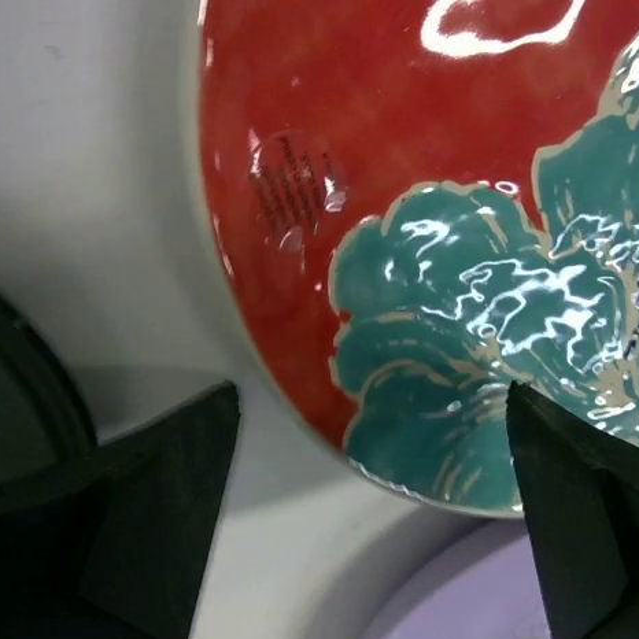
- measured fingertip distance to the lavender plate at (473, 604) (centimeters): 12.8
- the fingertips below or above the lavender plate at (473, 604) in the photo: above
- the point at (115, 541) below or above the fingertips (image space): below
